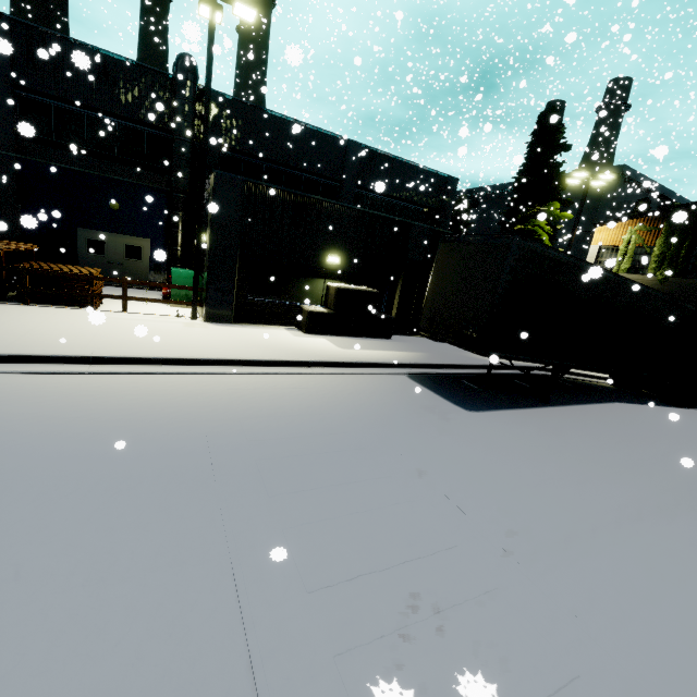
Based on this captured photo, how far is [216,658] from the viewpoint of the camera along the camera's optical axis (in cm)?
259

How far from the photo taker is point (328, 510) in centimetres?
434

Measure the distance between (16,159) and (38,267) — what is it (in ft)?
27.1

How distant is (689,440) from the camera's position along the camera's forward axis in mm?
9211

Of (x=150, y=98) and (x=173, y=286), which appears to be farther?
(x=150, y=98)

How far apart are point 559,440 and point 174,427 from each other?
7828 mm

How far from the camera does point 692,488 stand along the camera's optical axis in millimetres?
6543

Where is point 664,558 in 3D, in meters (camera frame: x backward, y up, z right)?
(-4.49, -2.70, 4.07)

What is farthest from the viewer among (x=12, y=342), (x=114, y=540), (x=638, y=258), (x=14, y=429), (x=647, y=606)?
(x=638, y=258)

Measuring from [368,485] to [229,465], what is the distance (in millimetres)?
1983

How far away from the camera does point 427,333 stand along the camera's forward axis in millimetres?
10031

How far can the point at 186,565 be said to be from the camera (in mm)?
3285

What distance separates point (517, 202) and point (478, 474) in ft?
70.1

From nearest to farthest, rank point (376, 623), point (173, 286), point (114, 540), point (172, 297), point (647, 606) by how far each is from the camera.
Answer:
point (376, 623) → point (114, 540) → point (647, 606) → point (173, 286) → point (172, 297)

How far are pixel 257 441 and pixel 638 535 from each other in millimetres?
5677

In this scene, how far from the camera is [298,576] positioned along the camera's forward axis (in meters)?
3.36

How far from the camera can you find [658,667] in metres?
3.07

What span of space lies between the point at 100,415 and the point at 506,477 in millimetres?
6724

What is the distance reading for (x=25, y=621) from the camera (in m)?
2.62

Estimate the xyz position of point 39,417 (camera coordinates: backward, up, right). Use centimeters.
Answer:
(-529, -105, -468)

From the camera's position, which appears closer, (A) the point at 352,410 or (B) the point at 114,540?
(B) the point at 114,540

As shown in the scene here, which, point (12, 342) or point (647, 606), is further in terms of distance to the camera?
point (12, 342)

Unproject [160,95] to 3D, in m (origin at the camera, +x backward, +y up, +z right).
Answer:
(-16.45, 11.95, -8.87)
